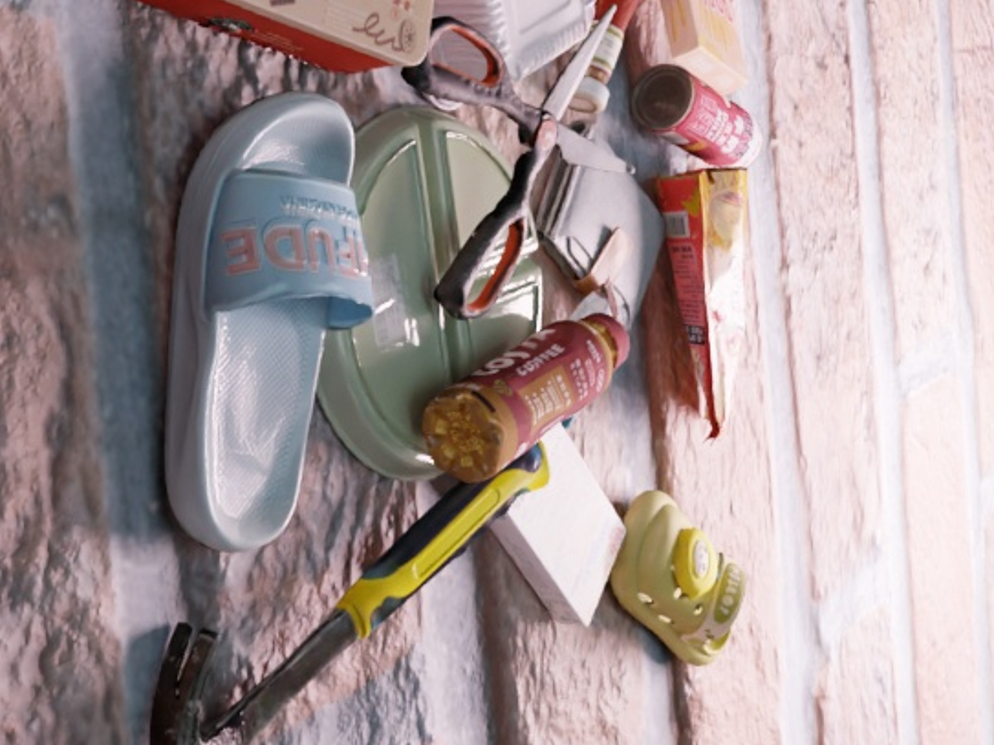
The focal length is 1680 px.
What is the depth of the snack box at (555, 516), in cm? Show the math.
Edge pixels: (555, 426), (583, 626)
Physical size across the view ≈ 13.6 cm
Size in pixels = √((583 − 555)² + (626 − 426)²) = 202 px
Depth = focal length × physical size / size in pixels = 1680 × 13.6 / 202 = 113.1 cm
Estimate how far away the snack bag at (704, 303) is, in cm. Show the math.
Edge pixels: (711, 167), (711, 439)
Physical size across the view ≈ 20.9 cm
Size in pixels = 439 − 167 = 272 px
Depth = focal length × physical size / size in pixels = 1680 × 20.9 / 272 = 129.1 cm
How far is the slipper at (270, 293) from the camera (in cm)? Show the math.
Edge pixels: (285, 92), (256, 549)
Physical size across the view ≈ 23.8 cm
Size in pixels = √((285 − 256)² + (549 − 92)²) = 458 px
Depth = focal length × physical size / size in pixels = 1680 × 23.8 / 458 = 87.3 cm
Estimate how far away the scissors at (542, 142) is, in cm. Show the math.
Edge pixels: (455, 19), (455, 317)
Physical size across the view ≈ 18.2 cm
Size in pixels = 317 − 19 = 298 px
Depth = focal length × physical size / size in pixels = 1680 × 18.2 / 298 = 102.6 cm
